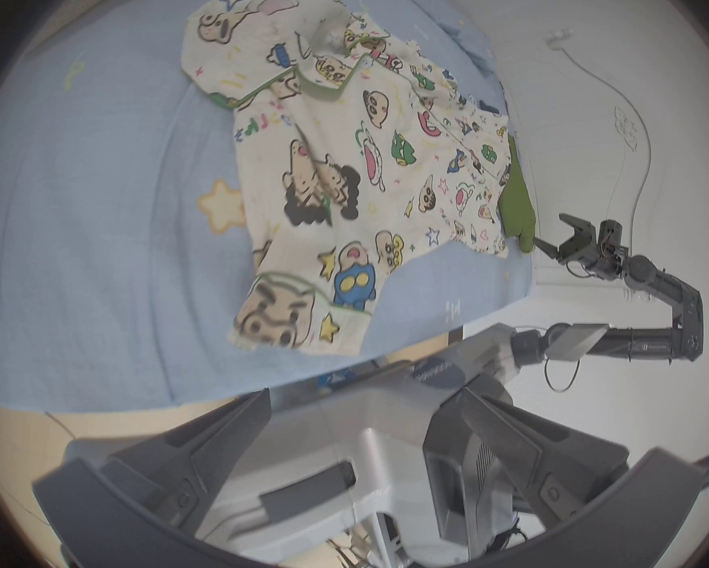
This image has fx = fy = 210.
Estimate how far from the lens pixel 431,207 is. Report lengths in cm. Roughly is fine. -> 26 centimeters.
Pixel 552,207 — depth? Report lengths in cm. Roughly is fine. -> 64 centimeters.
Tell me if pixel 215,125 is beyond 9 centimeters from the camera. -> Yes.
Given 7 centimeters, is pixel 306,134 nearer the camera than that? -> No.
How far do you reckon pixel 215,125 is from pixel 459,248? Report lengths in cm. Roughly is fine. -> 34 centimeters.
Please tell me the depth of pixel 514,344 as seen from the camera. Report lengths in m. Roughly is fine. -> 0.39 meters.
